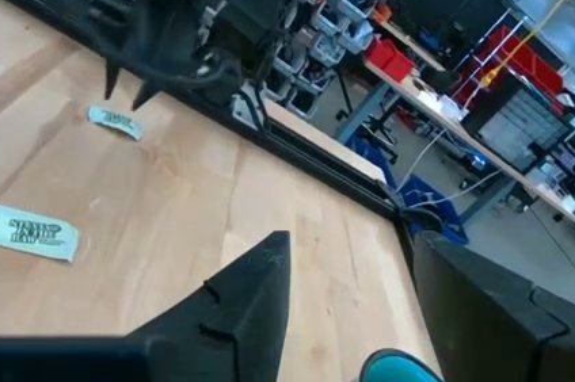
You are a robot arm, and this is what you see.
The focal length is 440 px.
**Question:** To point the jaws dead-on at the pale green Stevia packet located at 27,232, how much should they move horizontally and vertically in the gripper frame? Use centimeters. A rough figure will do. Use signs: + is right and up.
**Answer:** -22, -10

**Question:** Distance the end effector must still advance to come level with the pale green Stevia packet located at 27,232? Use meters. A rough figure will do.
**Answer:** 0.19

